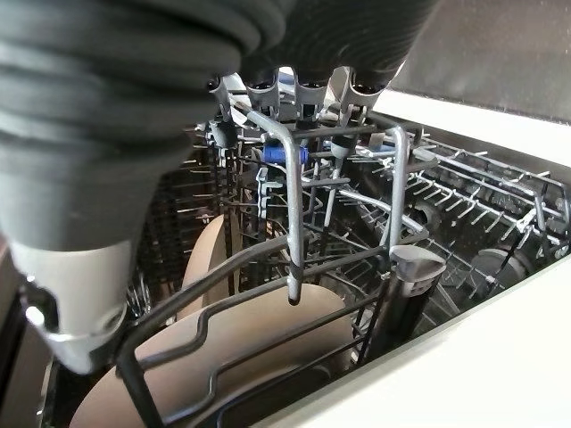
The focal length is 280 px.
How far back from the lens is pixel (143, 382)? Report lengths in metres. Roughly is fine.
0.09
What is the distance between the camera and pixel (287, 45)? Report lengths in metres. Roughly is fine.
0.07
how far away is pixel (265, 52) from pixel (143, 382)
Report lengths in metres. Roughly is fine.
0.10
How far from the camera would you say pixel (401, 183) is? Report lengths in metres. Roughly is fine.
0.11
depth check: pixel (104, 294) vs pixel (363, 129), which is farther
pixel (363, 129)
